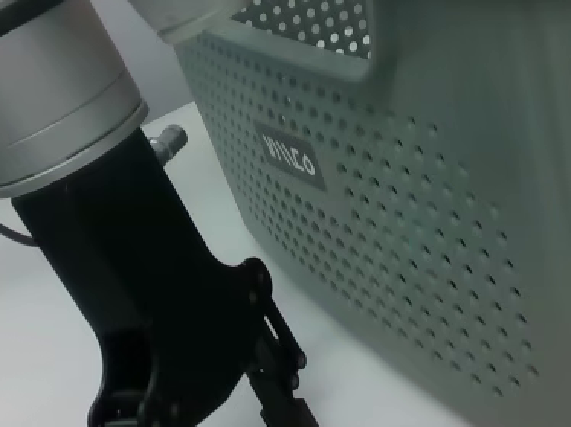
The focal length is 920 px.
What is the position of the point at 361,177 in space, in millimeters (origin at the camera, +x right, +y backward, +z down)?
(27, -330, -13)

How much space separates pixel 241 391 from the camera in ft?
1.397

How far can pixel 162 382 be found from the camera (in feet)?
0.938

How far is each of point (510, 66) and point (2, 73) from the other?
0.438ft

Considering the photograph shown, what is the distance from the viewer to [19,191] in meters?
0.266

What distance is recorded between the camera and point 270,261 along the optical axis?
0.510 meters

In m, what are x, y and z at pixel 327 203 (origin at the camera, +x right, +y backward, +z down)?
(0.017, -0.366, -0.004)

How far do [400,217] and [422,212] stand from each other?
0.018m

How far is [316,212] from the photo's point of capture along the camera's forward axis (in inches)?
15.03

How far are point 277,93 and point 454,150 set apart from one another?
112 mm

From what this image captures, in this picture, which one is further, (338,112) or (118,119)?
(338,112)

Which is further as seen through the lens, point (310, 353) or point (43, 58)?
point (310, 353)

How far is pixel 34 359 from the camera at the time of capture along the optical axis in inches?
19.79

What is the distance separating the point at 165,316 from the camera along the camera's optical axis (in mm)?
289

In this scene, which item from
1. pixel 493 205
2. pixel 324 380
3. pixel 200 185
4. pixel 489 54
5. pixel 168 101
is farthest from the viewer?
pixel 168 101

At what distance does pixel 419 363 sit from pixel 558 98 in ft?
0.564

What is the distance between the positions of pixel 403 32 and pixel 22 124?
4.26 inches

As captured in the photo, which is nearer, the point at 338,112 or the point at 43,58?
the point at 43,58

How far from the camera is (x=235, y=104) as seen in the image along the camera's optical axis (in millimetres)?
415

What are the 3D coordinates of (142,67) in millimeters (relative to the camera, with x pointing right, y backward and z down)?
(-130, -839, -133)

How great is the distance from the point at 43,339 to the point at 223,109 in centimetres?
17.9

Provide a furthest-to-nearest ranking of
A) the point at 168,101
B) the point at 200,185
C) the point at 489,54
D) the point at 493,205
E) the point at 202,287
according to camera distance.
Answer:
the point at 168,101, the point at 200,185, the point at 202,287, the point at 493,205, the point at 489,54

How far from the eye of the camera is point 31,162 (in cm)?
26.1
